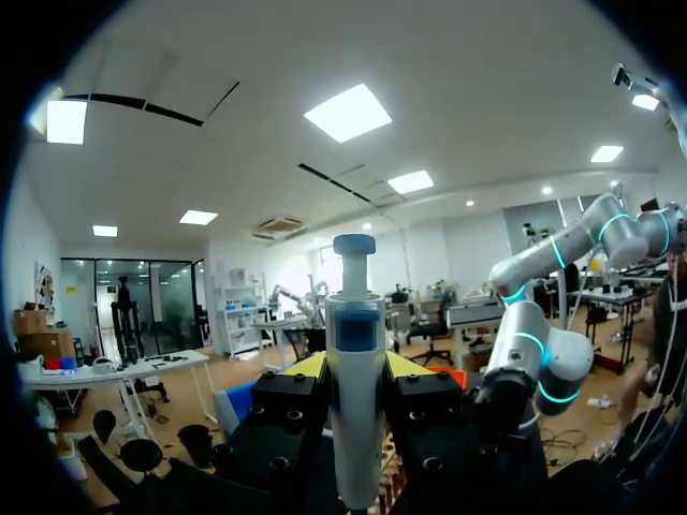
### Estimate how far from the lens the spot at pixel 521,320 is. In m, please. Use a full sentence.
From the viewpoint of this photo, the spot at pixel 521,320 is 0.32 metres away.

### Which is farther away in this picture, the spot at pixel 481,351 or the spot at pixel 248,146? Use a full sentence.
Measured from the camera, the farther of the spot at pixel 481,351 and the spot at pixel 248,146 is the spot at pixel 481,351.

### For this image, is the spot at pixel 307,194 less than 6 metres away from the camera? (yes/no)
yes

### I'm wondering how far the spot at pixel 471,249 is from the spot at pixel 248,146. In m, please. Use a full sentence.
As the crow flies, the spot at pixel 248,146 to the spot at pixel 471,249 is 4.94 metres.

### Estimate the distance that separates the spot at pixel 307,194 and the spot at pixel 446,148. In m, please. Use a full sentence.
The segment joining the spot at pixel 307,194 and the spot at pixel 446,148 has a length of 2.07 metres.

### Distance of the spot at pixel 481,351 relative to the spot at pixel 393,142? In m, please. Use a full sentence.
The distance separating the spot at pixel 393,142 and the spot at pixel 481,351 is roughly 2.49 metres.

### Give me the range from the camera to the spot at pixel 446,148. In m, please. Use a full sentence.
From the lens, the spot at pixel 446,148 is about 2.32 metres away.

